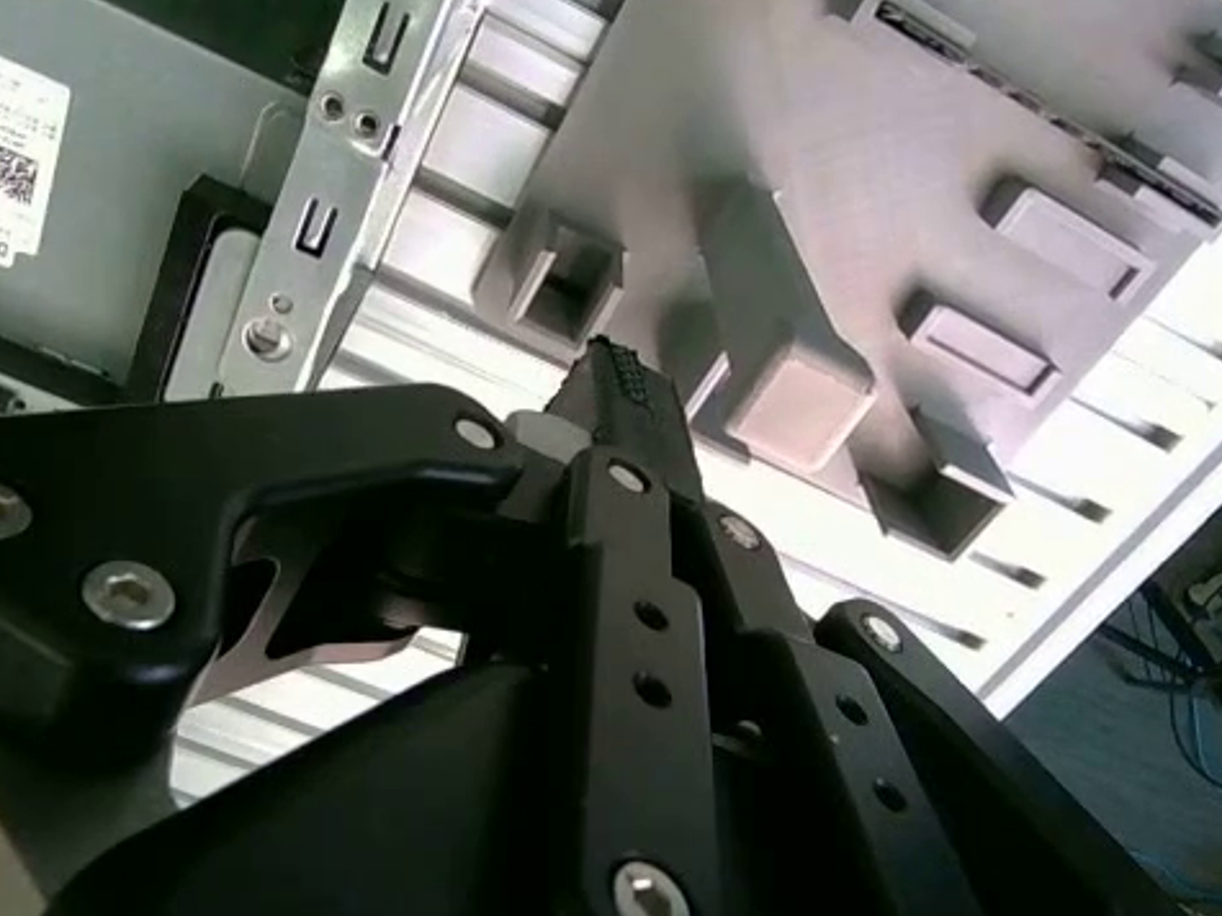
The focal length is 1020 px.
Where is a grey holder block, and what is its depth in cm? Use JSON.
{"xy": [1020, 209], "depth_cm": 33.8}
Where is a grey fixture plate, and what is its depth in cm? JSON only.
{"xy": [729, 78], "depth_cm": 33.2}
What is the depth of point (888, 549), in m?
0.437
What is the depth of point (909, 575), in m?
0.444
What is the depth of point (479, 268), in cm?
37.7
